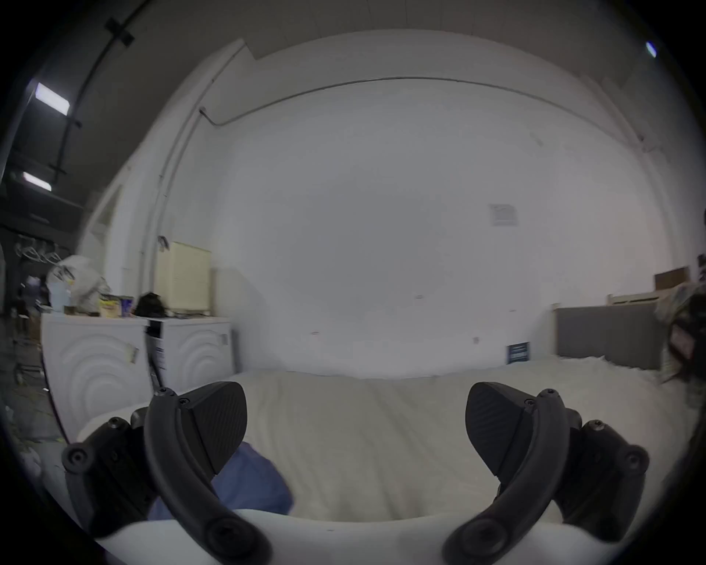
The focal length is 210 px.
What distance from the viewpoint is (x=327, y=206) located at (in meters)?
1.36

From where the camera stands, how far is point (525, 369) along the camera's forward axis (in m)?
0.87

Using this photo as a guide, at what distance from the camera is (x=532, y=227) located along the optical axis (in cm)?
106.0

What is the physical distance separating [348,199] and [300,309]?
2.614 feet

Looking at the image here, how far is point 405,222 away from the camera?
1.24 m

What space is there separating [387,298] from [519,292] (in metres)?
0.84

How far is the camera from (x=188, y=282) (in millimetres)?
1090

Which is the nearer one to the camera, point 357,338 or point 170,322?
point 170,322

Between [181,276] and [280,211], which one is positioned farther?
[280,211]

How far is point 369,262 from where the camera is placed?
125.1 cm

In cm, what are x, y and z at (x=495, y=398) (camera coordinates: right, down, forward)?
(5.6, 4.6, 6.3)

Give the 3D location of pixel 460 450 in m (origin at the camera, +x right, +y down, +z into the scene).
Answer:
(0.279, 0.437, 0.383)

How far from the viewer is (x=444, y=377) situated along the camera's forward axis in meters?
1.00

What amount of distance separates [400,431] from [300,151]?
6.302 feet

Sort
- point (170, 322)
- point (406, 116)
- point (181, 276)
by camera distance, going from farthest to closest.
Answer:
1. point (406, 116)
2. point (181, 276)
3. point (170, 322)

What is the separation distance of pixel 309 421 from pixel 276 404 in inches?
7.37

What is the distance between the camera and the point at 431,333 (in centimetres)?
111.9

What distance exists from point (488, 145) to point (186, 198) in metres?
2.77

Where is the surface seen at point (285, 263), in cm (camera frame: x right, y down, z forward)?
(-46.3, -13.4, 136.7)

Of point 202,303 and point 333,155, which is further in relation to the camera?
point 333,155

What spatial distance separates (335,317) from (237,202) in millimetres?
1317

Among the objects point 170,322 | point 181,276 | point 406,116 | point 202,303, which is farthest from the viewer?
point 406,116

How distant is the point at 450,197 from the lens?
1.21m
